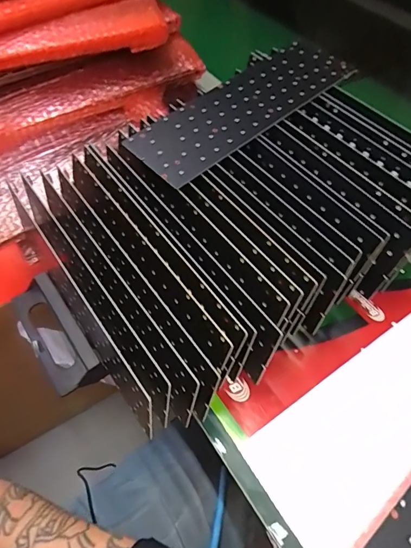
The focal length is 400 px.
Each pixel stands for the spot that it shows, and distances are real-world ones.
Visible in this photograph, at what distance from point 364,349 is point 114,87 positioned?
43.2 cm

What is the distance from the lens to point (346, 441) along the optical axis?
0.364 meters

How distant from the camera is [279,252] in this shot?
1.149ft

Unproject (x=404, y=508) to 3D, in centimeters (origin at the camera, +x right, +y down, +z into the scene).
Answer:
(16.2, 19.1, 32.4)

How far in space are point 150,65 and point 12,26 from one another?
172 millimetres

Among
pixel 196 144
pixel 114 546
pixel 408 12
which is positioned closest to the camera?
pixel 114 546

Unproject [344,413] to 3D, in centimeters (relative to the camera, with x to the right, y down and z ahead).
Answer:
(13.3, 13.4, 38.0)

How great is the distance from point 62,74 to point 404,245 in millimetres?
457

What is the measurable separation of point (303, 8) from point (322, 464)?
43.81 inches

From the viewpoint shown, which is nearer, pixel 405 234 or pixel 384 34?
pixel 405 234

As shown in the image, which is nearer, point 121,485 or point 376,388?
point 376,388

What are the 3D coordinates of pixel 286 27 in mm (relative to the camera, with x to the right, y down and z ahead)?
(269, -819, 1320)

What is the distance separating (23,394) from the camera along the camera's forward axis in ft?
2.979

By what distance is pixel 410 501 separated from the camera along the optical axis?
326 millimetres

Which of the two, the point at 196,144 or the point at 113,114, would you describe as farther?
the point at 113,114

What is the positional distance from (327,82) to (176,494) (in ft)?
1.757

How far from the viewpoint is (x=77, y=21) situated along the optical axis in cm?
47.2

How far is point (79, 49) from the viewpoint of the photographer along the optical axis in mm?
489

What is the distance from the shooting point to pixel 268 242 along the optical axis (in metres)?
0.356

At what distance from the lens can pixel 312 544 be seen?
0.313 m

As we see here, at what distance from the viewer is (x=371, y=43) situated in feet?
3.458

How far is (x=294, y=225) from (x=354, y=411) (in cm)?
18.7

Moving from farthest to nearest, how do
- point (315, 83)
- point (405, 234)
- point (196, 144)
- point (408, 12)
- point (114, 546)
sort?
1. point (408, 12)
2. point (315, 83)
3. point (196, 144)
4. point (405, 234)
5. point (114, 546)
